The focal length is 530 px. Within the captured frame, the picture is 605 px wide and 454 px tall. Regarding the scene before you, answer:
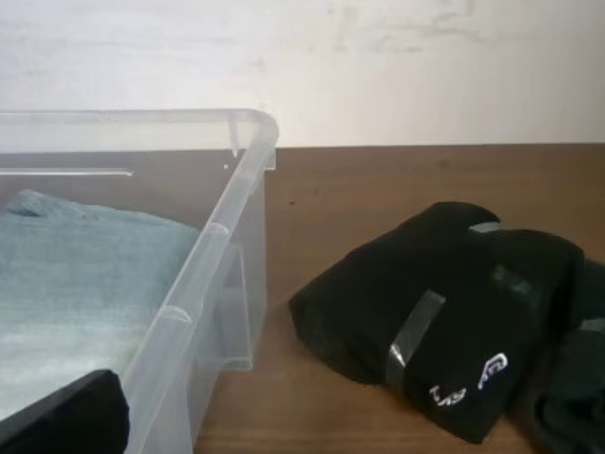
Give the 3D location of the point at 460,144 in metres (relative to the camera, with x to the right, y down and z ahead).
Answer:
(0.192, -0.099, 0.610)

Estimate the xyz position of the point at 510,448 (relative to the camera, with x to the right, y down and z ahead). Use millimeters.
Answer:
(111, 117, 268)

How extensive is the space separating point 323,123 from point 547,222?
278 millimetres

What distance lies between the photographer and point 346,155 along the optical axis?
60.1 cm

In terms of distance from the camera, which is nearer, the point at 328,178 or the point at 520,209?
the point at 520,209

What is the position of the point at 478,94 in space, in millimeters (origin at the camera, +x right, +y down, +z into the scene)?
(203, -152, 576)

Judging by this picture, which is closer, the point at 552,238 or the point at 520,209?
the point at 552,238

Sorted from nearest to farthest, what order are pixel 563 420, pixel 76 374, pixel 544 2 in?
pixel 563 420, pixel 76 374, pixel 544 2

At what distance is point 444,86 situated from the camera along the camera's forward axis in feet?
1.883

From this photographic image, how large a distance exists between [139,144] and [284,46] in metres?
0.272

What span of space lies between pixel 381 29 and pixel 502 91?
15.7cm

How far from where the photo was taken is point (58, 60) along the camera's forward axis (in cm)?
59.6

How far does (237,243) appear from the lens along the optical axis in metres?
0.258

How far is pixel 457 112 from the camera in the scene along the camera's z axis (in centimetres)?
58.9

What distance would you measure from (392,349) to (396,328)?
0.039 feet

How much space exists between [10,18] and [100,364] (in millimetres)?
460

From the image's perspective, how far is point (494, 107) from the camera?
583 millimetres

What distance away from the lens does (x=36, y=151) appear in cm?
35.9

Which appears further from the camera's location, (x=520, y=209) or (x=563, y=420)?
(x=520, y=209)

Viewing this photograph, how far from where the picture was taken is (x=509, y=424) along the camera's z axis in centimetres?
27.9

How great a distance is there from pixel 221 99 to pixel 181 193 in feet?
0.890

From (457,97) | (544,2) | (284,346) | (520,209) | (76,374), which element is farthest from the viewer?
(457,97)

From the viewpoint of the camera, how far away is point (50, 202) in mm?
374
